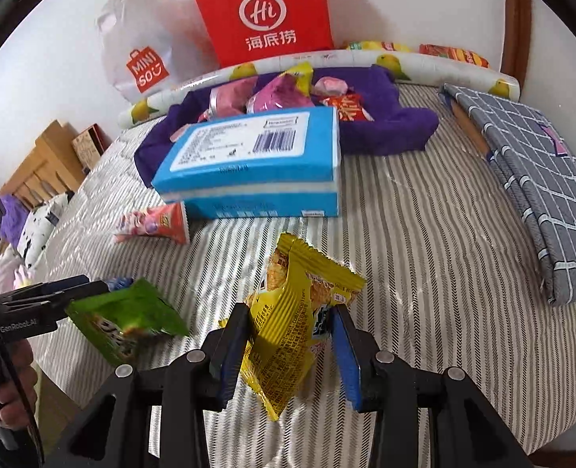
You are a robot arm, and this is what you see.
Seen from the camera, which is farther off, the purple cloth near column 388, row 128 or pixel column 351, row 386?
A) the purple cloth near column 388, row 128
B) pixel column 351, row 386
A
Give me the depth of the yellow snack packet near column 297, row 318.
A) 7.2 in
B) 14.2 in
C) 3.7 in
C
How far does the camera sit from pixel column 463, row 78?
A) 18.2 in
B) 4.5 in
C) 7.2 in
D) 11.4 in
D
What distance is pixel column 414, row 76 from the camera at?
A) 26.9 in
B) 12.6 in
B
Estimate the depth separation of pixel column 343, row 189 relative to pixel column 268, row 179.
A) 0.9 in
B) 1.7 in
B
